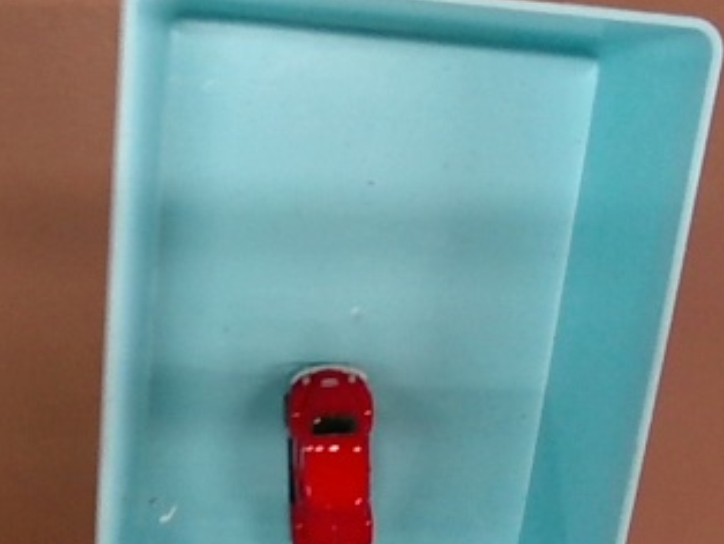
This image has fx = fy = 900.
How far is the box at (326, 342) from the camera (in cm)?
39.2
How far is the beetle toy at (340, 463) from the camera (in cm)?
46.7
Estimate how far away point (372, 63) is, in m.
0.451
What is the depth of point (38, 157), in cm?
45.4
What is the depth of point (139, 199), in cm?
39.7
